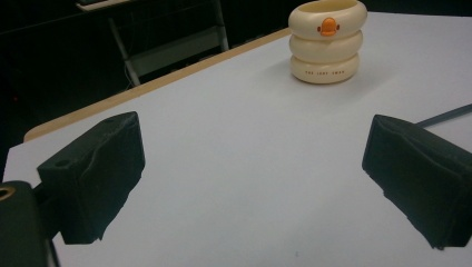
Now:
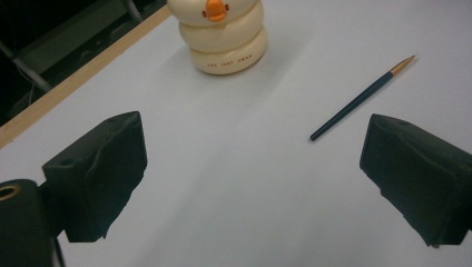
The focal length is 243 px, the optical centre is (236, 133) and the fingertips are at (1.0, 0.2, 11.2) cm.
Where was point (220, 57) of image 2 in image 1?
[317, 68]
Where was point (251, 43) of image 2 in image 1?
[345, 63]
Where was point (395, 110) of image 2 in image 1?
out of view
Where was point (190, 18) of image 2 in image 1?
[305, 32]
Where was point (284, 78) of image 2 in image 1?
[369, 94]
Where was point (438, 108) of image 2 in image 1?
out of view
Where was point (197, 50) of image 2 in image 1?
[298, 59]
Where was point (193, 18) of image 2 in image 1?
[307, 32]
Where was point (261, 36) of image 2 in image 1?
[355, 59]
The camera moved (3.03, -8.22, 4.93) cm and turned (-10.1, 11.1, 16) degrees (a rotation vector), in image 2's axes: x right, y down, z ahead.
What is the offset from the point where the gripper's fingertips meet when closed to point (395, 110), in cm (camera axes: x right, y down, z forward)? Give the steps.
Match in image 1: out of view, so can't triangulate
Depth ≈ 21.7 cm
Right of the camera ≈ 14.4 cm
Down from the camera ≈ -2.1 cm
From the fingertips = (right, down, depth) - fingertips = (14.4, -2.1, 21.7) - (1.0, 0.2, 11.2) = (13.4, -2.3, 10.5) cm
Between the fingers? no
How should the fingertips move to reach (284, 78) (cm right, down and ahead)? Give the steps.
Match in image 1: (369, 94)
Lens distortion: small
Corrected for the turn = (369, 94) rotated by (10.1, -11.1, -16) degrees = (298, 25)
Parallax in y = 25 - 78 = -53 px
Pixels from centre = 25 - 133 = -108 px
Depth = (focal length × move down - pixels from centre × move ahead) / parallax = (243 × (-8.22) - (-108) × 4.93) / (-53) = (-1997.46 - (-532.44)) / (-53) = -1465.02 / (-53) = 27.6 cm
Right of the camera = (x - centre x) × depth / focal length = (284 - 236) × 27.6 / 243 = 5.5 cm
Down from the camera = (y - centre y) × depth / focal length = (78 - 133) × 27.6 / 243 = -6.2 cm
From the fingertips = (right, down, depth) - fingertips = (5.5, -6.2, 27.6) - (1.0, 0.2, 11.2) = (4.5, -6.4, 16.4) cm
Between the fingers? no
